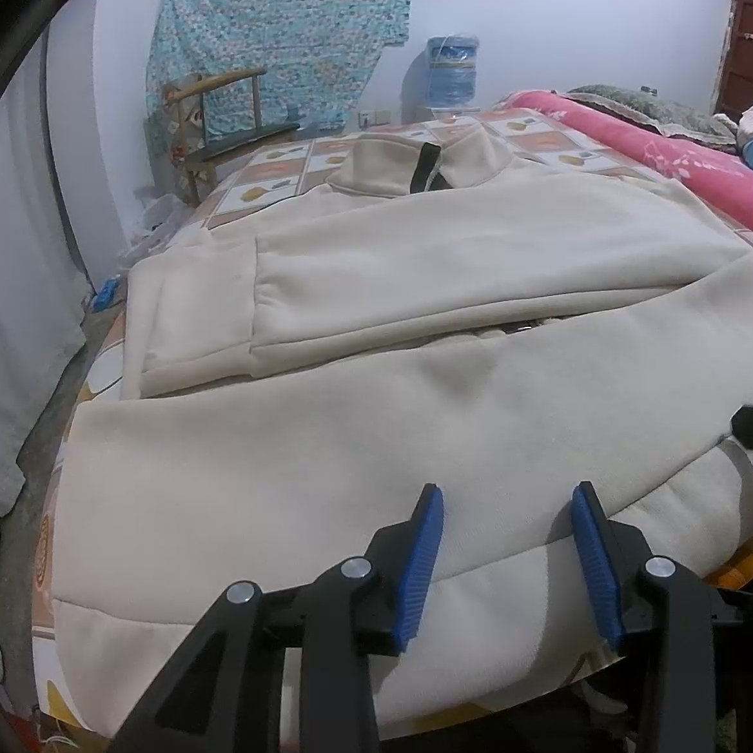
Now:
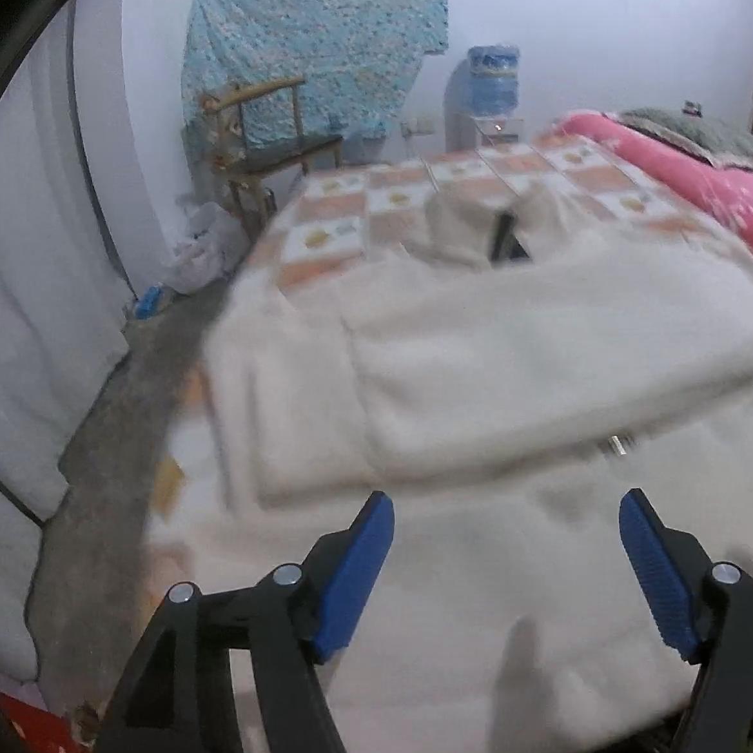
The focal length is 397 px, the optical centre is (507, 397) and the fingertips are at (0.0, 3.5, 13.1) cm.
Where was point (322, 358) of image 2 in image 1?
[227, 272]
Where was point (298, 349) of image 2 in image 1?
[207, 266]
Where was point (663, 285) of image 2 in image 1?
[585, 206]
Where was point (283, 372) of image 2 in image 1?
[188, 285]
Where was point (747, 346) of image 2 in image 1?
[680, 252]
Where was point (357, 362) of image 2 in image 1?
[260, 271]
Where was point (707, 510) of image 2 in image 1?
[629, 406]
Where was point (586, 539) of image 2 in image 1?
[486, 420]
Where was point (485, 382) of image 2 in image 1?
[384, 280]
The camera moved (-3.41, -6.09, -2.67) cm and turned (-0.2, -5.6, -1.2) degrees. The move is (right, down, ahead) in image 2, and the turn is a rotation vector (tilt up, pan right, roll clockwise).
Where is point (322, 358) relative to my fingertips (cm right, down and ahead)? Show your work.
Same point in image 1: (227, 272)
Lens distortion: too large to triangulate
Depth ≈ 24.5 cm
Right of the camera ≈ -12.5 cm
Down from the camera ≈ -2.6 cm
From the fingertips = (right, down, depth) − fingertips = (-12.5, -2.6, 24.5) − (0.0, 3.5, 13.1) = (-12.5, -6.1, 11.4) cm
Is that point where the fingertips would close? no
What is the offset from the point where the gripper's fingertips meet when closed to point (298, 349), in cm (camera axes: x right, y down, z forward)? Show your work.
Same point in image 1: (207, 266)
Lens distortion: too large to triangulate
Depth ≈ 25.0 cm
Right of the camera ≈ -14.7 cm
Down from the camera ≈ -3.4 cm
From the fingertips = (right, down, depth) − fingertips = (-14.7, -3.4, 25.0) − (0.0, 3.5, 13.1) = (-14.7, -6.9, 11.9) cm
Is that point where the fingertips would close? no
